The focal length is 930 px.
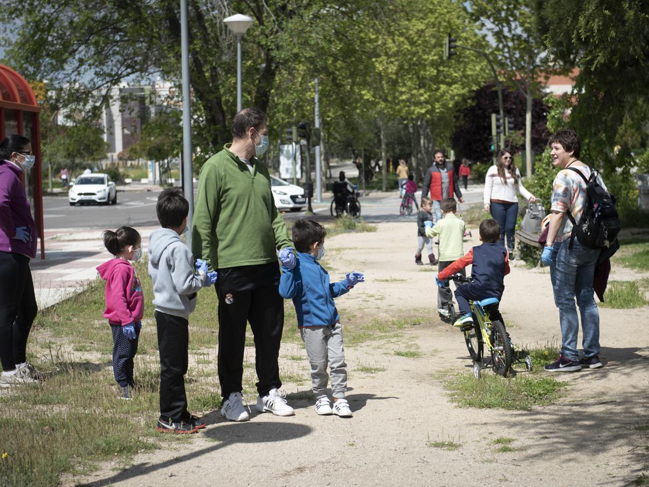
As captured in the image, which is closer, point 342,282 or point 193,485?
point 193,485

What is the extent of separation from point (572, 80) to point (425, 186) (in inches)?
243

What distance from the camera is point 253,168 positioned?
5876mm

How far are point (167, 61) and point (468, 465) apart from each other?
738 inches

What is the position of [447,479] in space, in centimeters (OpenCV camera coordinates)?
(61, 117, 460)

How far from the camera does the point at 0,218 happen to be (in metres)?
6.91

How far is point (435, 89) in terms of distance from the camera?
50833 mm

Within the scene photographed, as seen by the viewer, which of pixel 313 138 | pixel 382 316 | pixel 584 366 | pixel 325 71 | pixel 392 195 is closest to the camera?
pixel 584 366

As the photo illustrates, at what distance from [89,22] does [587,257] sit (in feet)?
59.2

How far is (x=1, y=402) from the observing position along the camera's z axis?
6.35m

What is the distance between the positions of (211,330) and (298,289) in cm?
352

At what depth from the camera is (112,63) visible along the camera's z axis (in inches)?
946

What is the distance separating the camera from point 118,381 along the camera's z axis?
6.52 m

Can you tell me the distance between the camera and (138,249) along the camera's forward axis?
280 inches

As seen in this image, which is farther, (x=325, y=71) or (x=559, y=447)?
(x=325, y=71)

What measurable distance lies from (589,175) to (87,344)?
4.73 meters

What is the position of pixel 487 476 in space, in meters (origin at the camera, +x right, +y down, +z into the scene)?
(0.81, 1.17, 4.63)

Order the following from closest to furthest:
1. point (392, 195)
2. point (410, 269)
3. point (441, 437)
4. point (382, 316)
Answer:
point (441, 437) < point (382, 316) < point (410, 269) < point (392, 195)

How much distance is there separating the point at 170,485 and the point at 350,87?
21.6 metres

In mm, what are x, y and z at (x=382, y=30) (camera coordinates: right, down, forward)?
(1534, -5668, 24638)

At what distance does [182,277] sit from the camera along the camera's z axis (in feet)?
17.6

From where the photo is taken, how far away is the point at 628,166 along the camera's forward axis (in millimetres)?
18115

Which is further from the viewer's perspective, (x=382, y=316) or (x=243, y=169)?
(x=382, y=316)
